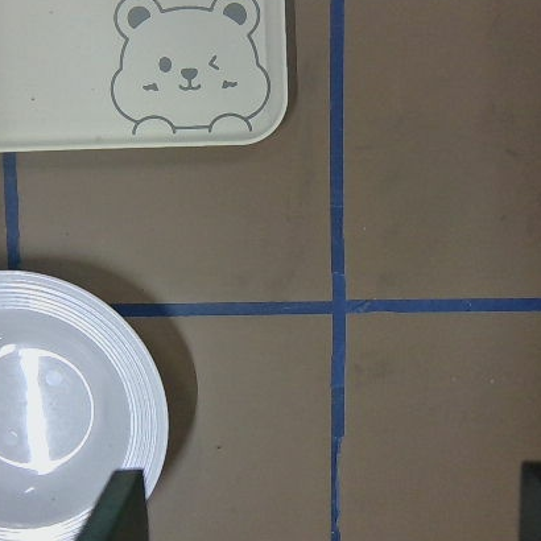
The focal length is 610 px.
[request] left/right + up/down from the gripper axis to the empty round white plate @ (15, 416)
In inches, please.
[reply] 8.6 in to the left, then 3.9 in down
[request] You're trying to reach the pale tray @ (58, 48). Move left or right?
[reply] left
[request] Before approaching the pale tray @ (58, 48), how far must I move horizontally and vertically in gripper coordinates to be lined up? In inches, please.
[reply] 6.9 in to the left, then 7.0 in up
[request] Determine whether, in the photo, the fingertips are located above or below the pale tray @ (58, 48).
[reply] below
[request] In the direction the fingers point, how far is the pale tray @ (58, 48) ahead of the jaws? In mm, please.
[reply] 305 mm
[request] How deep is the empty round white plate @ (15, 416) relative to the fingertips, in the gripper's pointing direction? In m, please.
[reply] 0.300 m
